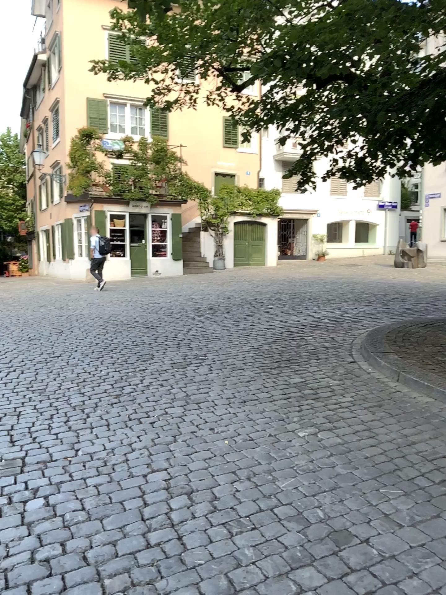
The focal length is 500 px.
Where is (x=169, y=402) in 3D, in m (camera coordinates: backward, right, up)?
(-4.42, -0.49, -0.95)

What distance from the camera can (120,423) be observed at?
3.94 m

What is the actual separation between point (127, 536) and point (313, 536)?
91 centimetres

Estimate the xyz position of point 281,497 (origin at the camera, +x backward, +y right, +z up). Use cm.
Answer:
(-276, 32, -112)

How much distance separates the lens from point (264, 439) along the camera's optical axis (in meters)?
3.56

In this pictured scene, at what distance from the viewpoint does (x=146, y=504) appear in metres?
2.72

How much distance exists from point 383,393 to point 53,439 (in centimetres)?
284

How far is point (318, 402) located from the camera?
4309mm

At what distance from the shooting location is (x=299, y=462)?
318 cm

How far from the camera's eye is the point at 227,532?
2445mm

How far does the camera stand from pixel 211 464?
3168 mm

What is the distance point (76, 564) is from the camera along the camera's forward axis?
2242 mm

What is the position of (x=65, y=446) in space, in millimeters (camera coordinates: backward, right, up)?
(-3521, -1130, -1070)

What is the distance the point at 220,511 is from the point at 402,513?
0.95m

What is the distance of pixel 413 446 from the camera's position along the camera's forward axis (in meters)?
3.39
